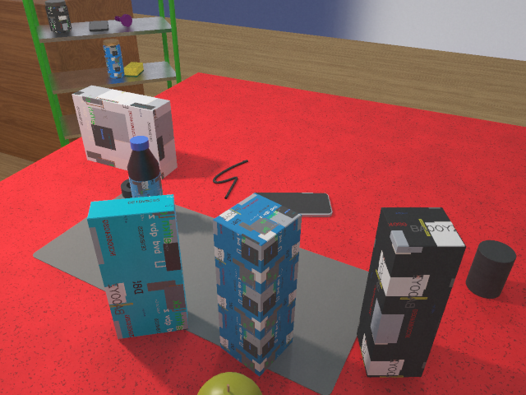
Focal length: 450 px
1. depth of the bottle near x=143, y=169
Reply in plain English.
Around 740 mm.
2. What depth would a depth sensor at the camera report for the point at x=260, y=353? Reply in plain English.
Its depth is about 527 mm.
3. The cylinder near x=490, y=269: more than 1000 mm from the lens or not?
No
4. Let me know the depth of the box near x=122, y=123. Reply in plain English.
The depth is 902 mm.
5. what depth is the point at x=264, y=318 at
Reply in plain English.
500 mm.
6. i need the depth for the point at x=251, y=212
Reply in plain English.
Looks like 481 mm.
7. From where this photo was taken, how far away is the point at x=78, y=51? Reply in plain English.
It's roughly 2136 mm from the lens.
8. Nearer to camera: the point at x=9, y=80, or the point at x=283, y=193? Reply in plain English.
The point at x=283, y=193, I think.
